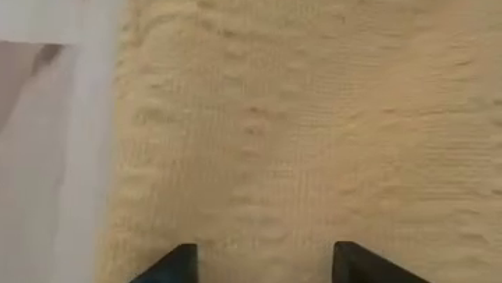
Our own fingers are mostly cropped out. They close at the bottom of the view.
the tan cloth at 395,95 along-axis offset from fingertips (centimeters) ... 4
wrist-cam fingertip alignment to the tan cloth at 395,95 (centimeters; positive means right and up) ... [+4, +3]
